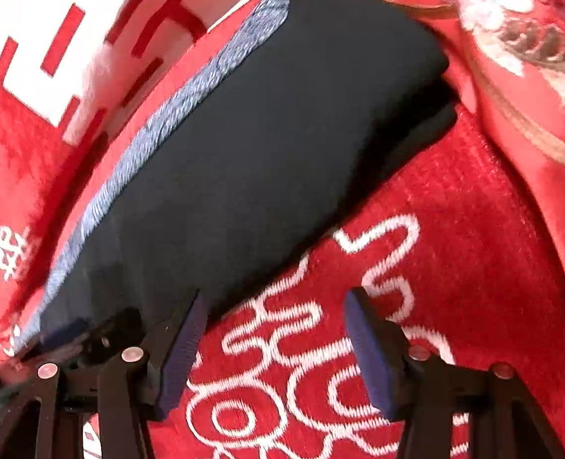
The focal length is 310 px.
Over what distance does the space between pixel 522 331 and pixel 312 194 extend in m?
0.112

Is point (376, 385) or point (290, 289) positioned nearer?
point (376, 385)

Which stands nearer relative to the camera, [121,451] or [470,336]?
[121,451]

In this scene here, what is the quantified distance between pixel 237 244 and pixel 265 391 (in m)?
0.080

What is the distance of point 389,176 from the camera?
0.128 metres

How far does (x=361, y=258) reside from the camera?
131 mm

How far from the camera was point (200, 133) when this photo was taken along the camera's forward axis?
7.10 inches

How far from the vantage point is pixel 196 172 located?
0.180 meters

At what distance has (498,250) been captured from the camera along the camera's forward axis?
0.099 metres

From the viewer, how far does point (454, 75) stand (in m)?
0.100

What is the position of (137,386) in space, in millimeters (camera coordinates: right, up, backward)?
(-37, -41, -66)

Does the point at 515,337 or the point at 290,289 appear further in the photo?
the point at 290,289

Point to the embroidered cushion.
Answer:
(530,3)

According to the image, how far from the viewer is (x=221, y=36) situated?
23.0cm

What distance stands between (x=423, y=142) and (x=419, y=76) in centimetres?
3.1

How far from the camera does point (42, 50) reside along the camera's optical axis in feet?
0.597

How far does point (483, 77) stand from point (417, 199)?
6.1cm

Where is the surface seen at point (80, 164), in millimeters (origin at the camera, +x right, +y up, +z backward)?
(-253, 79, -317)
